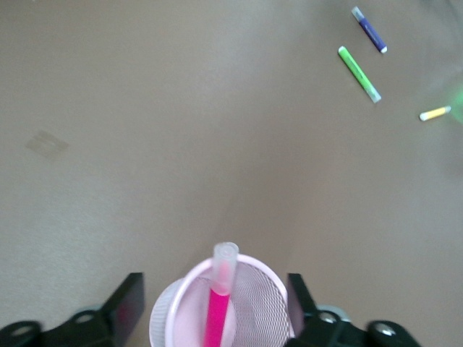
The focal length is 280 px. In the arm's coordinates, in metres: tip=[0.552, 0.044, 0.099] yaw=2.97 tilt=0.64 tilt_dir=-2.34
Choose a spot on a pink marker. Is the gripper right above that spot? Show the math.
Pink marker: at (217, 311)
Spot straight below the gripper: (188, 288)
Error right in the picture ≈ 0.015 m
Error up in the picture ≈ -0.017 m
Picture right, in the arm's axes = (cos(yaw), sin(yaw)) = (cos(2.97), sin(2.97)) = (-0.985, 0.171)
Picture up, in the arm's axes = (-sin(yaw), cos(yaw)) = (-0.171, -0.985)
Move = error right × picture right + error up × picture up = 0.015 × (-0.985, 0.171) + (-0.017) × (-0.171, -0.985) = (-0.012, 0.019) m
Goal = tip + move = (0.552, 0.044) + (-0.012, 0.019) = (0.540, 0.063) m
Length of the move = √((-0.012)² + 0.019²) = 0.022 m
Lined up (within 0.02 m)? 0.022 ≥ 0.02, so no
